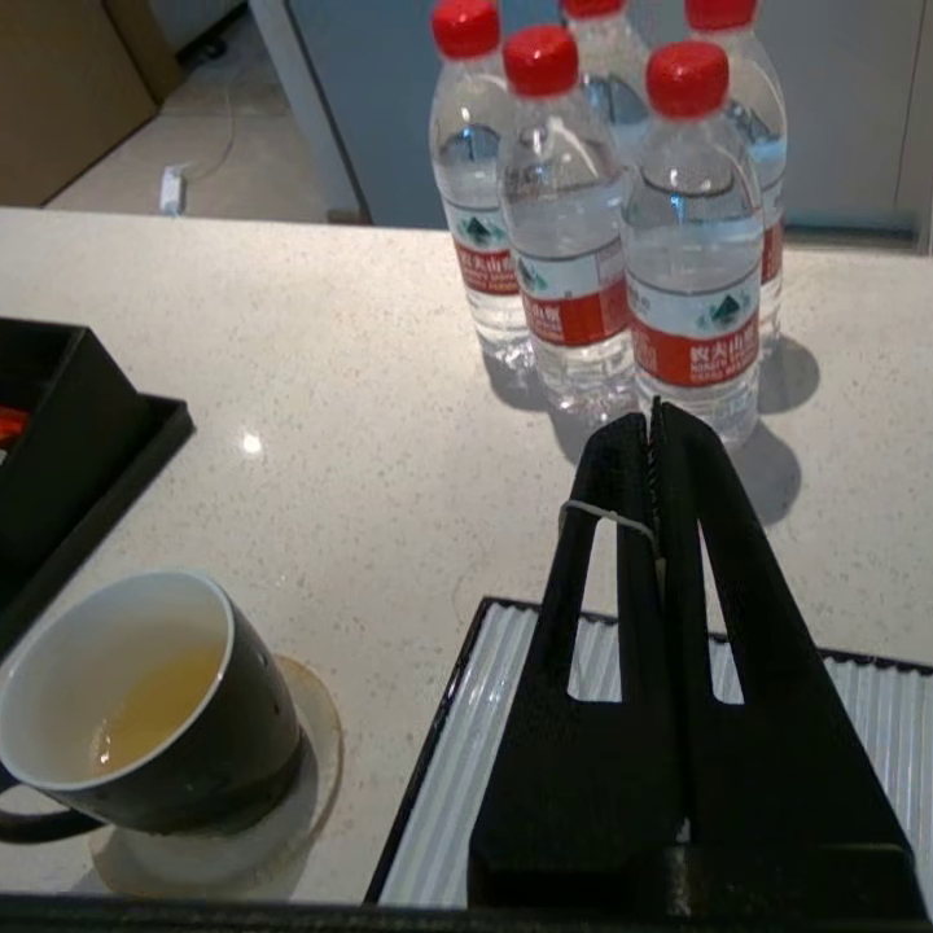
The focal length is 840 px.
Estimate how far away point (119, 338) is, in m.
0.609
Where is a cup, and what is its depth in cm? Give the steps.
Location: (207, 782)
Endpoints: (128, 579), (139, 829)
Size in the image = sqrt((139 - 128)^2 + (829 - 579)^2) = 250 px
True size: about 9.6 cm
Distance from the camera = focal length * true size / size in the image = 840 * 9.6 / 250 = 32.3 cm
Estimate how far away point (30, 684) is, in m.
0.319
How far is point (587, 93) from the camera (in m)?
0.378
